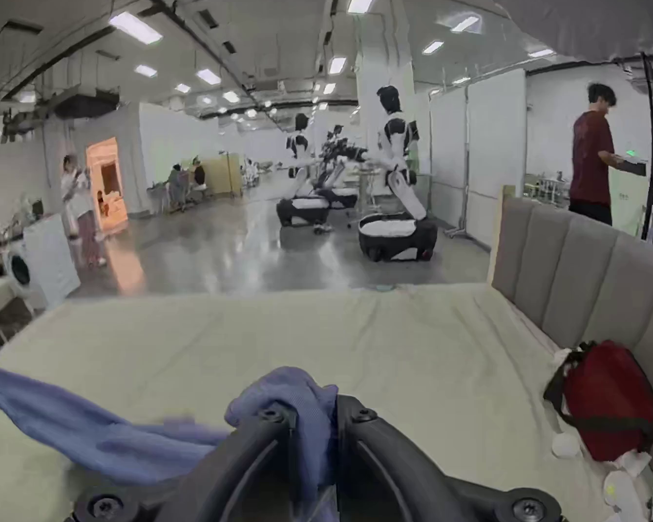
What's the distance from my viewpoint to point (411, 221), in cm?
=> ~241.1 cm
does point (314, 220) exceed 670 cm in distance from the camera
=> no
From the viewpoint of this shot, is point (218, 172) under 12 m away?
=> yes
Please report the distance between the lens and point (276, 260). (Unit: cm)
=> ~272.8 cm
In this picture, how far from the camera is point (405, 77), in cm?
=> ~290.6 cm
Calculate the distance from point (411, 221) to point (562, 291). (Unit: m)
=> ~1.892 m
